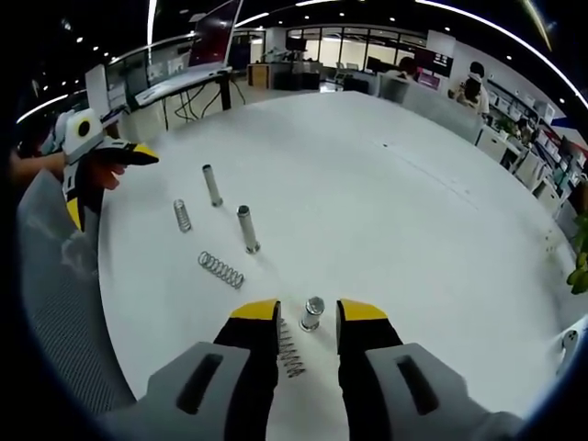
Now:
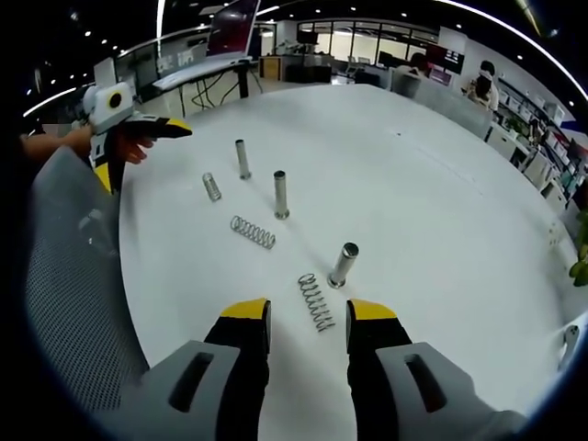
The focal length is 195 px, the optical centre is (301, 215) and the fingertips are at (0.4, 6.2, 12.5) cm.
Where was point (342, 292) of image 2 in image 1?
[315, 335]
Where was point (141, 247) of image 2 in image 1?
[115, 279]
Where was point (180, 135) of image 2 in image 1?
[148, 162]
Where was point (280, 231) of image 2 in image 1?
[251, 266]
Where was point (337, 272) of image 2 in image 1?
[308, 318]
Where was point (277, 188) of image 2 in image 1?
[242, 225]
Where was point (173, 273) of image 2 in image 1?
[146, 308]
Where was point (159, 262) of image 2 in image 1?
[133, 296]
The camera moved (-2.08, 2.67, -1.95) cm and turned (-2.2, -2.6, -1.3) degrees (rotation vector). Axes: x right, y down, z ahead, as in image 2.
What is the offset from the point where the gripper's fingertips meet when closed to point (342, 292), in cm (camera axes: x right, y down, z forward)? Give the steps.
Match in image 1: (315, 335)
Lens distortion: too large to triangulate
Estimated depth ~ 16.3 cm
Right of the camera ~ 3.7 cm
Down from the camera ~ 6.9 cm
Offset = (right, down, depth) - fingertips = (3.7, 6.9, 16.3) - (0.4, 6.2, 12.5) = (3.3, 0.7, 3.8) cm
Would closing now pinch that exact spot? no
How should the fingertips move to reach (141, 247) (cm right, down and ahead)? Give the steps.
Match in image 1: (115, 279)
Lens distortion: too large to triangulate
Estimated depth ~ 18.0 cm
Right of the camera ~ -19.9 cm
Down from the camera ~ 4.0 cm
Offset = (right, down, depth) - fingertips = (-19.9, 4.0, 18.0) - (0.4, 6.2, 12.5) = (-20.3, -2.2, 5.5) cm
Would closing now pinch that exact spot? no
